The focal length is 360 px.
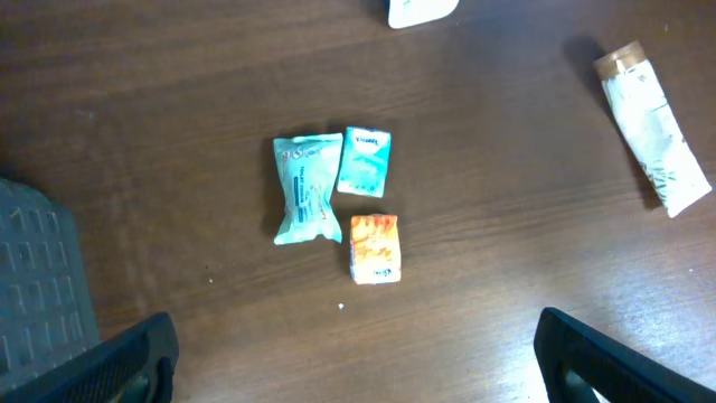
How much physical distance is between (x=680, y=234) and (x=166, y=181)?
64.1 cm

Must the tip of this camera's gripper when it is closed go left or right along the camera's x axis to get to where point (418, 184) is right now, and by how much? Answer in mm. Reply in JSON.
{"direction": "right", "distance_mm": 73}

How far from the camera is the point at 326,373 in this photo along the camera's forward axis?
418mm

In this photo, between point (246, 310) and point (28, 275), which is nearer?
point (28, 275)

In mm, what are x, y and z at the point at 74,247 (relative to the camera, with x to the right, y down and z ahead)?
(-316, 51, 397)

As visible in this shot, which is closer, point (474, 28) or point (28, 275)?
point (28, 275)

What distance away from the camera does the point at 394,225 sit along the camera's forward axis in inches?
16.23

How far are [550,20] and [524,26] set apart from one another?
0.04 meters

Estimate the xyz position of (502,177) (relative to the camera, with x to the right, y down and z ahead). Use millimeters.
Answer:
(178, -31, 450)

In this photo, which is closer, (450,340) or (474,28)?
(450,340)

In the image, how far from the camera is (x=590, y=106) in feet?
1.53

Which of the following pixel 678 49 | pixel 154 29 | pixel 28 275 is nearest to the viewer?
pixel 28 275

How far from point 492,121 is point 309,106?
22.9 cm

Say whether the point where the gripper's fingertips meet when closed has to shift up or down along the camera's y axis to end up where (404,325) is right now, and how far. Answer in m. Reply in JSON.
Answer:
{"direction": "down", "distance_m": 0.111}

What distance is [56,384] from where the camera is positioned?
0.06m

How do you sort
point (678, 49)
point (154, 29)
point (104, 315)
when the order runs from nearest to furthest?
1. point (104, 315)
2. point (154, 29)
3. point (678, 49)

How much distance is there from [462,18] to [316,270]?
36.7cm

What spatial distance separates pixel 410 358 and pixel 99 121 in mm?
460

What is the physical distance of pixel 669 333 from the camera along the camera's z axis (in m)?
0.45

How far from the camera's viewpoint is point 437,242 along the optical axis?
0.44m

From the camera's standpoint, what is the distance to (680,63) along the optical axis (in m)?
0.48

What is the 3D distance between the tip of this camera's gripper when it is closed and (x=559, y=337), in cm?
4.9

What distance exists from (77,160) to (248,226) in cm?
21.2

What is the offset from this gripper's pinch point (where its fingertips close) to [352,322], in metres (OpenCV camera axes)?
(-0.007, 0.107, 0.329)

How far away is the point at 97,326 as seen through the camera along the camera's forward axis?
40.3cm

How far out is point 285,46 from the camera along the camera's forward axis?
1.463 ft

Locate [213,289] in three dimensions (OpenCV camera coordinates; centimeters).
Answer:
(-16.9, 10.0, 41.6)
